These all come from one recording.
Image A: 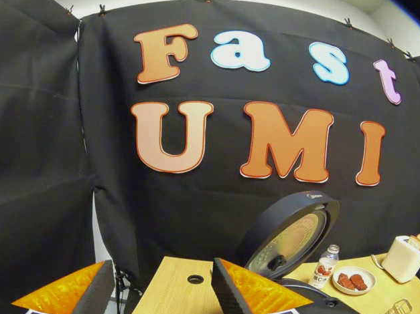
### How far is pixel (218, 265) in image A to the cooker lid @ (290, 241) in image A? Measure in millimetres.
about 303mm

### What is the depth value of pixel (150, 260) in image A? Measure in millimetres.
about 961mm

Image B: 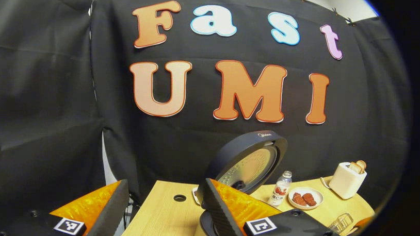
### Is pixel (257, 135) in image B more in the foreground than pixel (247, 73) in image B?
yes

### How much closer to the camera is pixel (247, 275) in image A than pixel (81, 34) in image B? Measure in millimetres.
494mm

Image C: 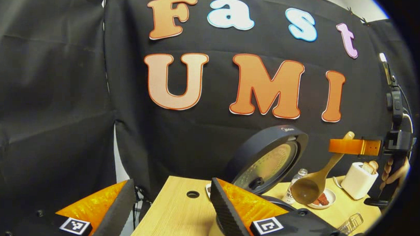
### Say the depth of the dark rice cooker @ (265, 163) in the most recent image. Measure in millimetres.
about 355mm

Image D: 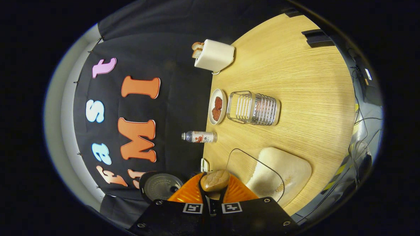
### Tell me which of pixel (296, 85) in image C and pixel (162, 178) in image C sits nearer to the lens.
pixel (296, 85) in image C

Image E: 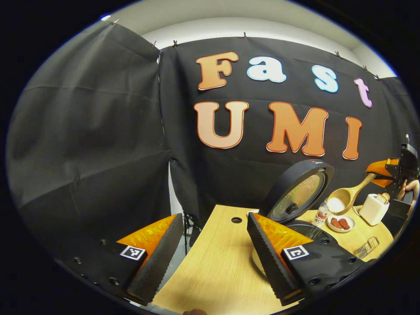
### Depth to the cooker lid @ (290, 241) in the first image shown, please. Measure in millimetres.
about 372mm

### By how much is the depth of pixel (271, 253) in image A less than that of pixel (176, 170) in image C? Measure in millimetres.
569mm

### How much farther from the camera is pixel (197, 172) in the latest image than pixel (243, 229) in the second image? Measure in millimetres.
943mm

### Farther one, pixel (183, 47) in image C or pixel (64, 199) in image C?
pixel (183, 47) in image C

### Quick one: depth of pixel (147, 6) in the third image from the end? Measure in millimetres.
about 688mm

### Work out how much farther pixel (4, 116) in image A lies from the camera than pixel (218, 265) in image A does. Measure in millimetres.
about 269mm

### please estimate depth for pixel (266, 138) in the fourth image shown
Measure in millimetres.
about 285mm

